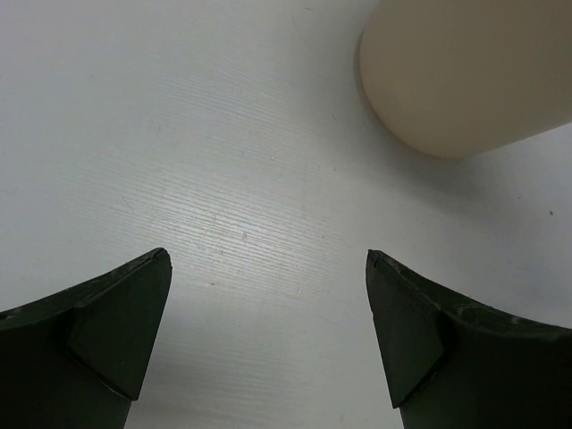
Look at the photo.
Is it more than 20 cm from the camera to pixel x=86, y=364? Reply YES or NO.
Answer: NO.
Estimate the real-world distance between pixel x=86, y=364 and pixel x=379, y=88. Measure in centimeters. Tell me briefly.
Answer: Approximately 35.5 cm.
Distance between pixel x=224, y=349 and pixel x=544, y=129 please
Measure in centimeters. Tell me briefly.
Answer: Around 34.0 cm, point to point.
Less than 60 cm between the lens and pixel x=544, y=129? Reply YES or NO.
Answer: YES.
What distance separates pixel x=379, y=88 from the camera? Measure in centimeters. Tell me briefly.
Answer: Roughly 35.9 cm from the viewpoint.
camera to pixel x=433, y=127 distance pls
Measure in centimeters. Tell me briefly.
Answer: The depth is 34.0 cm.
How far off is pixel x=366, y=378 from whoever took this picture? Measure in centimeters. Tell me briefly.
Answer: It's 33.7 cm away.
